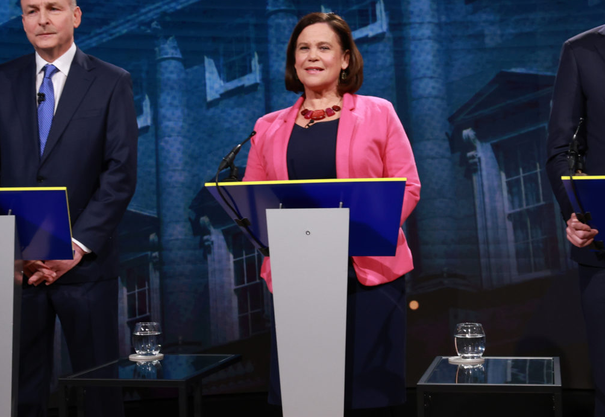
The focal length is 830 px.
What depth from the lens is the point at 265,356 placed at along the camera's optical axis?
471 cm

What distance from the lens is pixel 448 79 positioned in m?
4.69

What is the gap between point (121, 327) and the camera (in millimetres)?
4583

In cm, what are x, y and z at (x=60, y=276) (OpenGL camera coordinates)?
(-84, -23, -291)

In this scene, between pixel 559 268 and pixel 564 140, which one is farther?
pixel 559 268

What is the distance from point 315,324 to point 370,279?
1.33 feet

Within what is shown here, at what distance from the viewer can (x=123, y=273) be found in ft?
15.0

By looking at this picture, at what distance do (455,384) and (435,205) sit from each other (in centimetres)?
268

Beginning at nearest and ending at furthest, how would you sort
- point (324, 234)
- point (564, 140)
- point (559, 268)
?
point (324, 234) < point (564, 140) < point (559, 268)

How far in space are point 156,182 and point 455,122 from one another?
172cm

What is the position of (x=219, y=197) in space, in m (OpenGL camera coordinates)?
(-0.23, 0.03, -2.29)

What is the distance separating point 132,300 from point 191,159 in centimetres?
84

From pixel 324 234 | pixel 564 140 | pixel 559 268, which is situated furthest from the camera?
pixel 559 268

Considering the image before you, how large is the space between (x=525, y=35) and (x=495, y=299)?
4.93ft

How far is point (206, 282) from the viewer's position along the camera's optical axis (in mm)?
4656

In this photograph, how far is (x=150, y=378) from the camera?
2283 millimetres

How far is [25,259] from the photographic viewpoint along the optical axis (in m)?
2.55

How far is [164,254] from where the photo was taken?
182 inches

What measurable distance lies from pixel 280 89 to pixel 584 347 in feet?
7.23

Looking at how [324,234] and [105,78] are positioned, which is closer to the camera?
[324,234]

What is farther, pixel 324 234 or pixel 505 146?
pixel 505 146

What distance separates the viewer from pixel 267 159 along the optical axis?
9.16 feet

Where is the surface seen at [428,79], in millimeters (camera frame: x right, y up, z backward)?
(719, 734, -4697)
